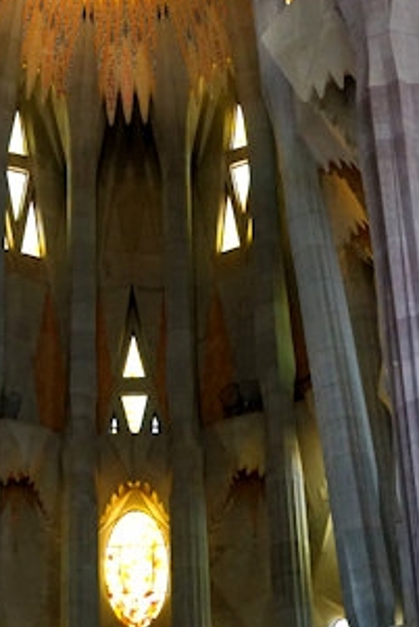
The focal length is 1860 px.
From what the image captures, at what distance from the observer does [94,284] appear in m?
26.7

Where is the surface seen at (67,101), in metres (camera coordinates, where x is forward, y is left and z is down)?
(27.43, 2.11, -3.16)

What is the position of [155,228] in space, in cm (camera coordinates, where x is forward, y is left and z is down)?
(2850, 83, -131)

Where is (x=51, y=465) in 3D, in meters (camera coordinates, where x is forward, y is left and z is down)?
(26.22, 2.23, 2.14)

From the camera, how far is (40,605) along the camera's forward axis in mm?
26004

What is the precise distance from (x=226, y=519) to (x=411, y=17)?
34.4 ft

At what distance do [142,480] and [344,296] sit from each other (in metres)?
7.23

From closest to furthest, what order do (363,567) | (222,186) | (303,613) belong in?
(363,567) → (303,613) → (222,186)

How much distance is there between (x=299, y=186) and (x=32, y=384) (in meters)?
7.76

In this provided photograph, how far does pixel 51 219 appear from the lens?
91.8ft

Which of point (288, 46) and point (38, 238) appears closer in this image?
point (288, 46)

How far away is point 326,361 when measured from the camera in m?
19.8

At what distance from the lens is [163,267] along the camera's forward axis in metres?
27.3

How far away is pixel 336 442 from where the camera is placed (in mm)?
19473

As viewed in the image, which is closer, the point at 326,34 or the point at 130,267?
the point at 326,34

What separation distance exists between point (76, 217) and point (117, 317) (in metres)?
1.90

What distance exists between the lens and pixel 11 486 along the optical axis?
26166 millimetres

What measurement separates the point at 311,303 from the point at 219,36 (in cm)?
756

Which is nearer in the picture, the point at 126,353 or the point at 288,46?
the point at 288,46

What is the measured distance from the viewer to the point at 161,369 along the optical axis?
1086 inches

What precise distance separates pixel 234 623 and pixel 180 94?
25.6ft

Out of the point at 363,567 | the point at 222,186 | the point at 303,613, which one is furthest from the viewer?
the point at 222,186

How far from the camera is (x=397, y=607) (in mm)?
18196
